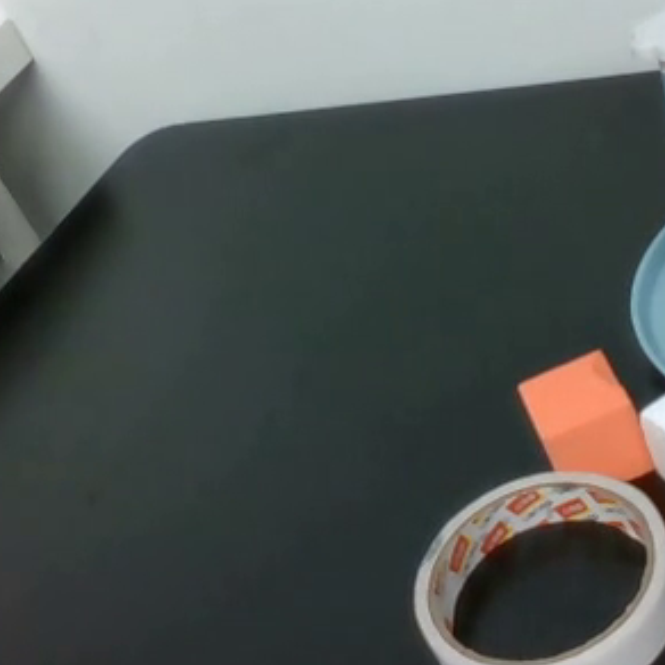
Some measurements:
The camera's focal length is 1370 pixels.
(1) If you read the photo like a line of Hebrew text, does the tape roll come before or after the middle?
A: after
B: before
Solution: B
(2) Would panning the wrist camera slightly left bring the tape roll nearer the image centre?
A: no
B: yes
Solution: A
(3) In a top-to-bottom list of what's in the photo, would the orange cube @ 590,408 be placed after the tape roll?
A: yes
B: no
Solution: B
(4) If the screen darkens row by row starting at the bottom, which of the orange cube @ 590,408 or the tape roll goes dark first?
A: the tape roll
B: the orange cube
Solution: A
